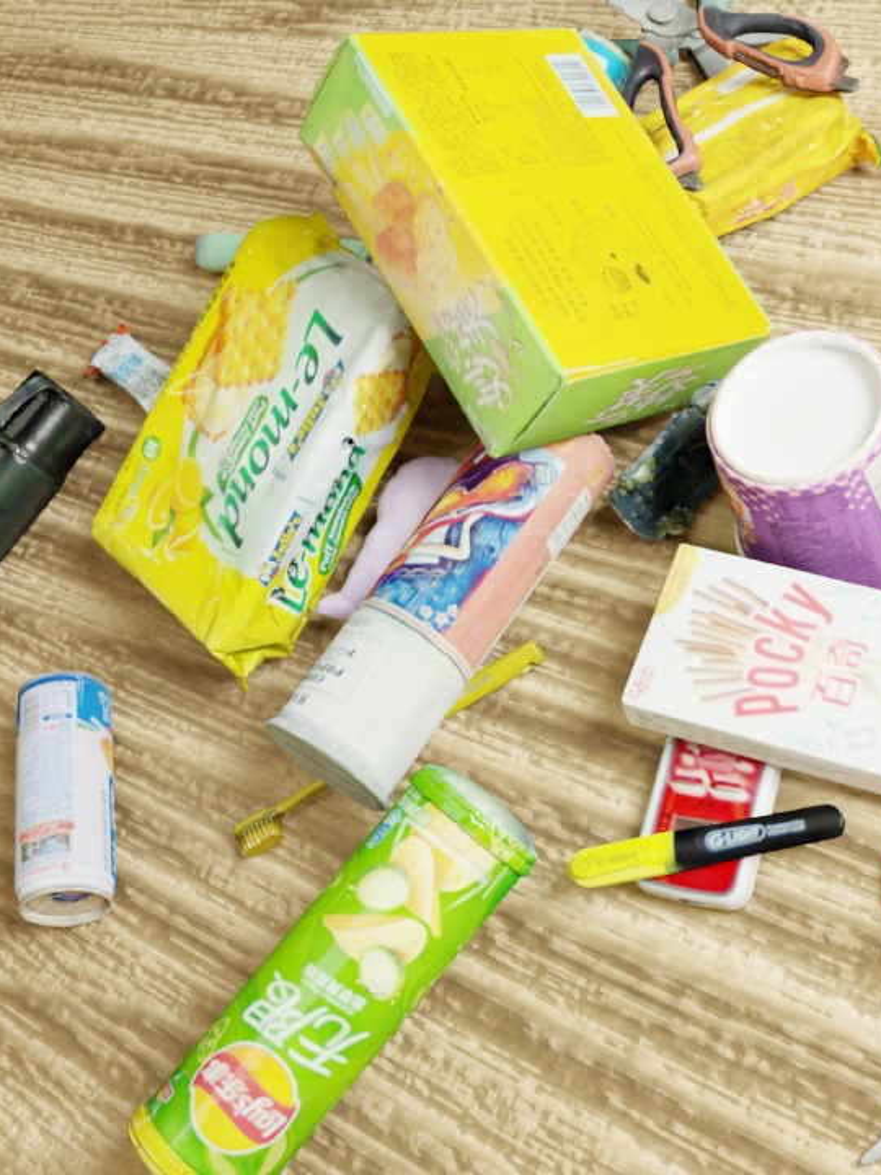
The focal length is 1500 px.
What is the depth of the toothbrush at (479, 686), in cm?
77.3
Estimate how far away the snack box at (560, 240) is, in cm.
75.0
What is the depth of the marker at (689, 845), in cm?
65.3
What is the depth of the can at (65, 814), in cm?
83.1
